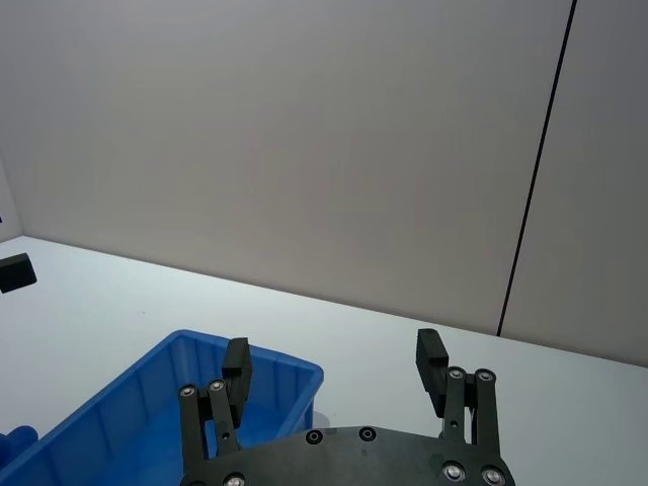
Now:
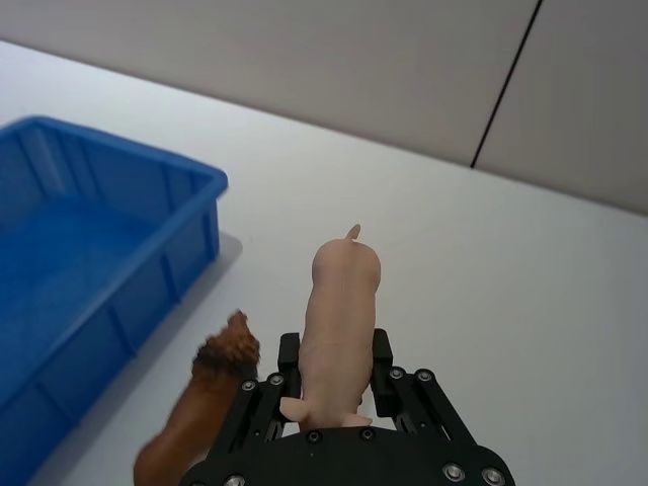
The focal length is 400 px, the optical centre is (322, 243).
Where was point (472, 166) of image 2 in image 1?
[498, 335]
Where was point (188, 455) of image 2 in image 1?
out of view
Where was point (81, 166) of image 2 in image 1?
[208, 365]
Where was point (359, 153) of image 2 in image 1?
[405, 331]
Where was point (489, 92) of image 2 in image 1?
[500, 280]
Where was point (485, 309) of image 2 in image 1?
[535, 466]
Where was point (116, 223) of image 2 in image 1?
hidden
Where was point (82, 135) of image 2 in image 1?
[214, 343]
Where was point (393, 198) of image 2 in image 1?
hidden
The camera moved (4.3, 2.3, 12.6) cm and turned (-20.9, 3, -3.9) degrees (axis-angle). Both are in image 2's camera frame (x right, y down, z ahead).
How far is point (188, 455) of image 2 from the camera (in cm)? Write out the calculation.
Match in image 1: out of view, so can't triangulate
Depth ≈ 17.4 cm
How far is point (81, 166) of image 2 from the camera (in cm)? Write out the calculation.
Match in image 1: (208, 365)
Lens distortion: small
Without the rotation = (208, 365) rotated by (20.9, -3, 3.9) degrees = (187, 208)
Disparity in x = 187 - 81 = 106 px
Pixels from centre = 187 - 322 = -135 px
Depth = (focal length * move right - pixels from centre * move ahead) / disparity = (400 * 4.3 - (-135) * 12.6) / 106 = (1720 - (-1701)) / 106 = 3421 / 106 = 32.3 cm
